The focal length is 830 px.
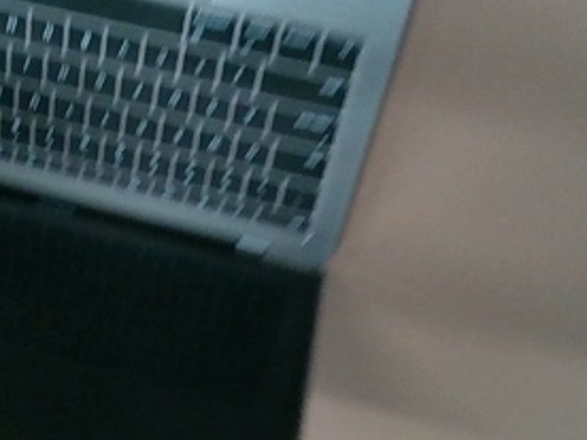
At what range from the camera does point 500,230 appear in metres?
0.43

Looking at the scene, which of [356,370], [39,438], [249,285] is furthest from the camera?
[356,370]

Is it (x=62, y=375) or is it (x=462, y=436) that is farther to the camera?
(x=462, y=436)

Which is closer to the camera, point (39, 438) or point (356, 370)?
point (39, 438)

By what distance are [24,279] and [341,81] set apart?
6.89 inches

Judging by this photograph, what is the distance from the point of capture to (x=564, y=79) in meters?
0.40

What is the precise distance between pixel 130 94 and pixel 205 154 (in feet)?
0.15

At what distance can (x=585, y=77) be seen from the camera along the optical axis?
394 mm

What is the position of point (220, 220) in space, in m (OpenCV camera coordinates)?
(-0.039, 0.000, 0.434)

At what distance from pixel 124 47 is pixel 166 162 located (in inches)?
2.41

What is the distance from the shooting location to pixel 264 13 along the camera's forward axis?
0.38 m

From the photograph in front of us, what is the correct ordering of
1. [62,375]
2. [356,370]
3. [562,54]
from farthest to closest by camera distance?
[356,370] → [562,54] → [62,375]

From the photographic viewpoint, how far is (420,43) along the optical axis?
15.43 inches

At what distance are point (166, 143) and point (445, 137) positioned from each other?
0.13 meters

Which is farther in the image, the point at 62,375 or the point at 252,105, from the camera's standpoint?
the point at 252,105

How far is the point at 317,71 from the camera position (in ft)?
1.29

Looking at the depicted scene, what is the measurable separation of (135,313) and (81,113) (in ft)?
0.35

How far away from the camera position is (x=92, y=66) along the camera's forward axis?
400mm

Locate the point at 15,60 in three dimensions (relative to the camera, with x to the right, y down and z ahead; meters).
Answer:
(-0.138, -0.080, 0.401)

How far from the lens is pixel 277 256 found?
1.444ft

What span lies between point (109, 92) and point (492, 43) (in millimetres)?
178

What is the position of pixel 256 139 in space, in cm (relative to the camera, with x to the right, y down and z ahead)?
(-2.0, -3.9, 41.1)

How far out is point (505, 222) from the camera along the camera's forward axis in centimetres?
42.8
